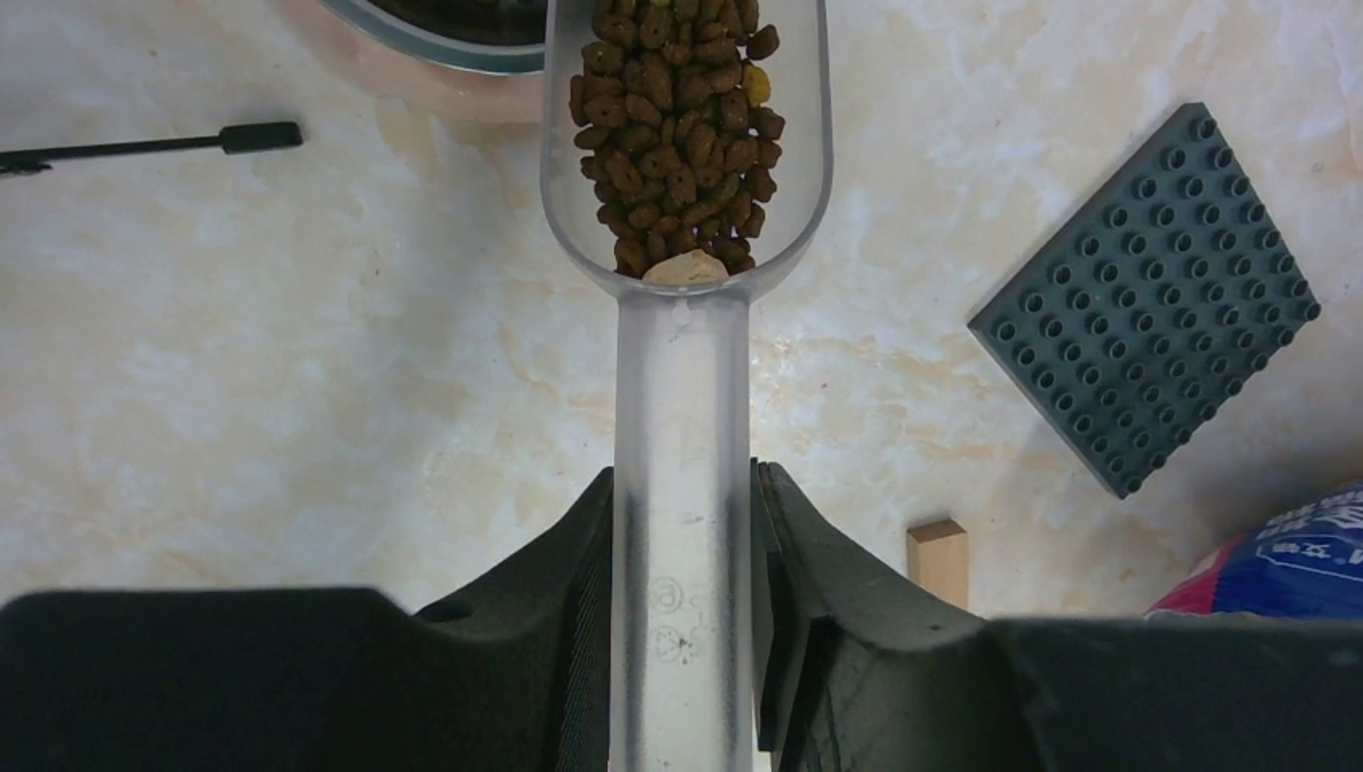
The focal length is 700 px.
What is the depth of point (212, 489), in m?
0.255
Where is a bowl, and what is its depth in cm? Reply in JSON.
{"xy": [421, 49], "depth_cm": 18.0}
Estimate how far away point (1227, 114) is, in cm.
29.2
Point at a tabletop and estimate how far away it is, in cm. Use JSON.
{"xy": [322, 370], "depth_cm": 25.0}
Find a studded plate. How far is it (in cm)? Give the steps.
Pixel: (1145, 298)
Edge pixels: (1040, 412), (1261, 199)
Span in the image = √((1261 − 1040)² + (412 − 199)²) = 307 px
True span ≈ 12.8 cm
Distance = focal length × true span ÷ span in the image = 700 × 12.8 ÷ 307 = 29.2 cm
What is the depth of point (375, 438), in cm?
26.1
